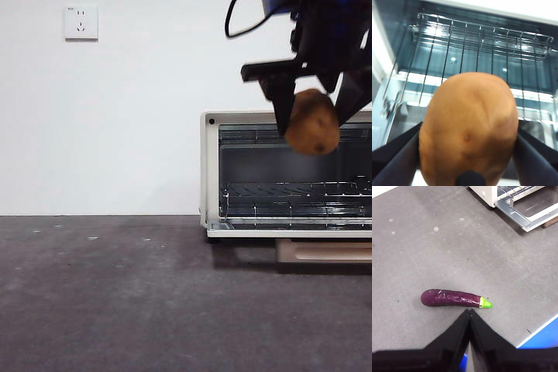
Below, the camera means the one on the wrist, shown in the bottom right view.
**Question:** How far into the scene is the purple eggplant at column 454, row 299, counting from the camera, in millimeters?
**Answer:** 399

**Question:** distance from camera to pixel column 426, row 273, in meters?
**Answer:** 0.497

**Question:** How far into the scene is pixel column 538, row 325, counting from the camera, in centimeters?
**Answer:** 37.6

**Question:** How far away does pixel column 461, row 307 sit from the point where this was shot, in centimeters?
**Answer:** 42.5

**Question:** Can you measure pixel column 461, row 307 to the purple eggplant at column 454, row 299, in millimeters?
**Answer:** 39

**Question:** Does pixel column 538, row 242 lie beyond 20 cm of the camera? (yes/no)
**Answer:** Yes.

